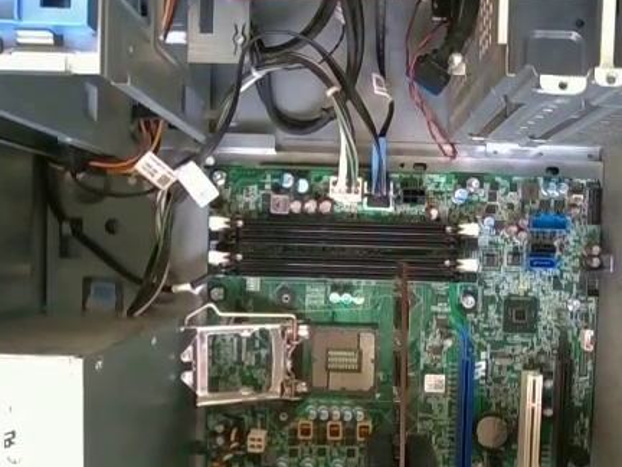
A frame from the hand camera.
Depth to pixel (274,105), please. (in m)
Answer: Looks like 0.367 metres.
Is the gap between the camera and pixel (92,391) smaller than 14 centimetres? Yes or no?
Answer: No
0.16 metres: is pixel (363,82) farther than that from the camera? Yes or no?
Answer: Yes
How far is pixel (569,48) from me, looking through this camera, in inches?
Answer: About 14.1 inches.
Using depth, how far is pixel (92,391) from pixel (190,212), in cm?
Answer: Around 16.1 centimetres.
